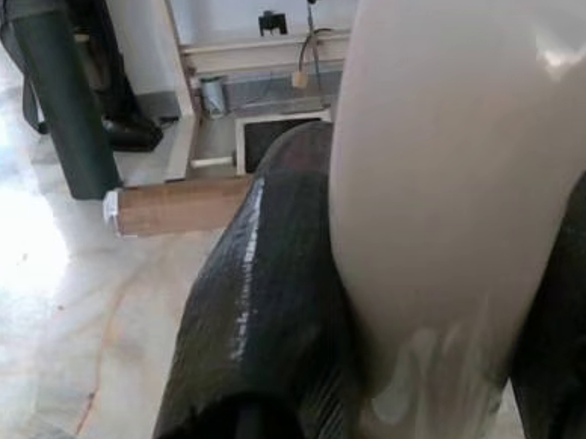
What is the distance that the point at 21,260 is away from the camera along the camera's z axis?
1388 millimetres

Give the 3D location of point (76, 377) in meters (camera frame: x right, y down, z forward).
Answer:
(-0.365, 0.266, 1.111)

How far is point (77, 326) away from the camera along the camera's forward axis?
120.8 cm

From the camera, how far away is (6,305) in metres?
1.279

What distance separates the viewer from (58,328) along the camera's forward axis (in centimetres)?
121.0

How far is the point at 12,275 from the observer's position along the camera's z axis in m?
1.349

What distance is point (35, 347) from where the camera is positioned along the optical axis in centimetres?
117.6

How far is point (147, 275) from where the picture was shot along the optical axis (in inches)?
51.04

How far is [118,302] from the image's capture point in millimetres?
1246

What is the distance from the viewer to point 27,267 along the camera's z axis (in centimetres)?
136.7
